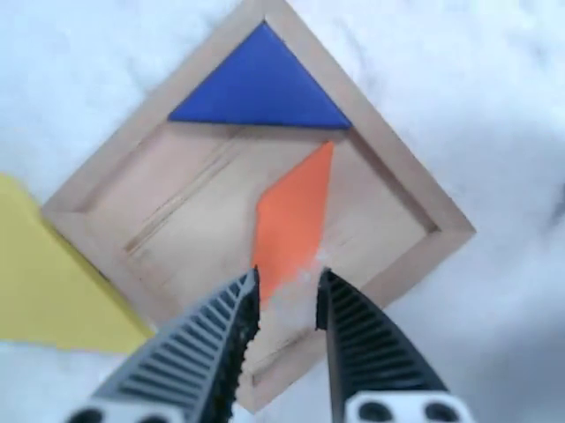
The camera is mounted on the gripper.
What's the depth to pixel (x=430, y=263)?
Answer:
152 millimeters, roughly.
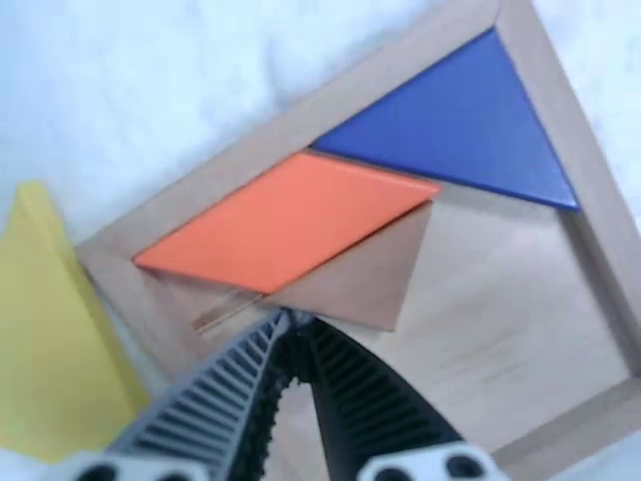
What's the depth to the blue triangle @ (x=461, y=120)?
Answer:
99 millimeters, roughly.
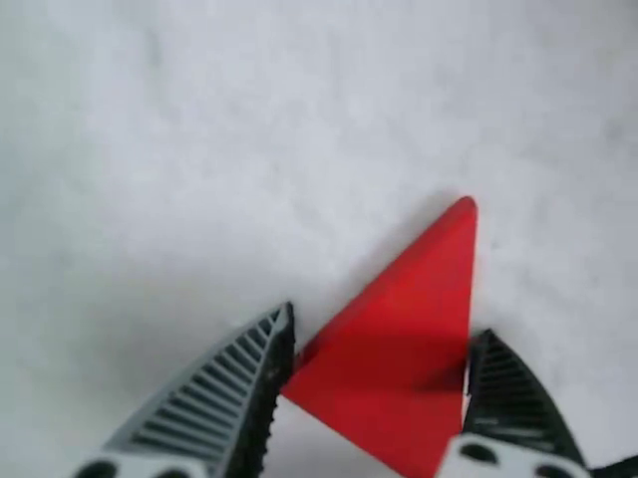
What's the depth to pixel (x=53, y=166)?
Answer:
101 millimeters, roughly.
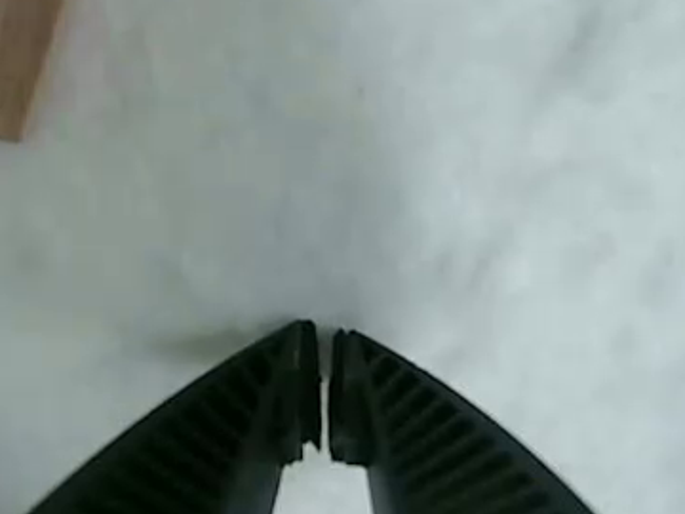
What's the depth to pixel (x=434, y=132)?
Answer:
112 millimeters, roughly.
